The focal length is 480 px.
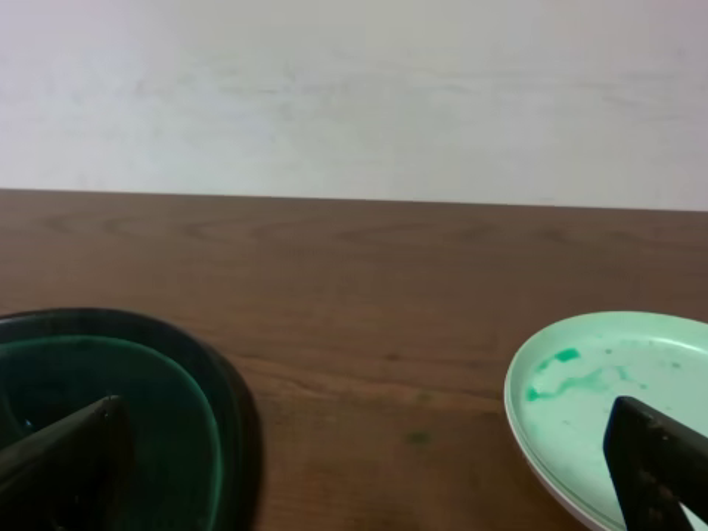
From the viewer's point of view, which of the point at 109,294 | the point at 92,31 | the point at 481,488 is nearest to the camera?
the point at 481,488

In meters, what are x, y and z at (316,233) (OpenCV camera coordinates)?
(-0.043, -0.037, 0.559)

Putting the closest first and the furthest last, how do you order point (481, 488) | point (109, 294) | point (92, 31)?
1. point (481, 488)
2. point (109, 294)
3. point (92, 31)

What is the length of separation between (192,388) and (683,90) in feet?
1.862

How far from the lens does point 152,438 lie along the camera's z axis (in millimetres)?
305

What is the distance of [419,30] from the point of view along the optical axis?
0.526 m

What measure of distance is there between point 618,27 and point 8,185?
0.867 metres

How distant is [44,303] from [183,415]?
24.3 centimetres

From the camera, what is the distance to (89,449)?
77mm

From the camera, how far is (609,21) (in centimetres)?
48.6

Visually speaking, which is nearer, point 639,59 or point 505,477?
point 505,477

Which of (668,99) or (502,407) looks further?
(668,99)

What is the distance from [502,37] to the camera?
0.513 meters

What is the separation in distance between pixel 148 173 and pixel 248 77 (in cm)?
21.6

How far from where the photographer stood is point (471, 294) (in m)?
0.436

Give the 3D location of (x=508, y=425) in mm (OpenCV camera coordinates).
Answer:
(99, 102, 304)

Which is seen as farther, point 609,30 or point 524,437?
point 609,30

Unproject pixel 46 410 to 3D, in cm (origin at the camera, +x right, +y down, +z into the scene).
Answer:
(-21.3, 10.1, 33.2)

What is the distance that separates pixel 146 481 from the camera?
279 mm

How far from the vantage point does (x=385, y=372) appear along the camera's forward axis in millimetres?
353

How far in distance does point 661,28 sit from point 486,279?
1.051 ft

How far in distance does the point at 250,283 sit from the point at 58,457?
407mm

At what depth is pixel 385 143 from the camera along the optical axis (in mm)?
595
